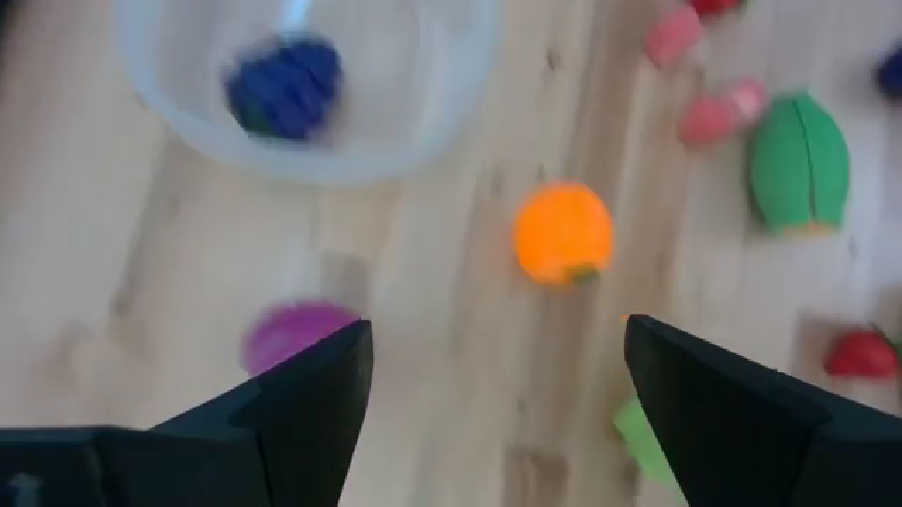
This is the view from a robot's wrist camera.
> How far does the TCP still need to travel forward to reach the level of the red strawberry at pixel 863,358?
0.135 m
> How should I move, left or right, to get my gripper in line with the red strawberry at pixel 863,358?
right
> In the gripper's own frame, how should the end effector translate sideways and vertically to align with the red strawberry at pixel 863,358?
0.230 m to the right, 0.091 m down
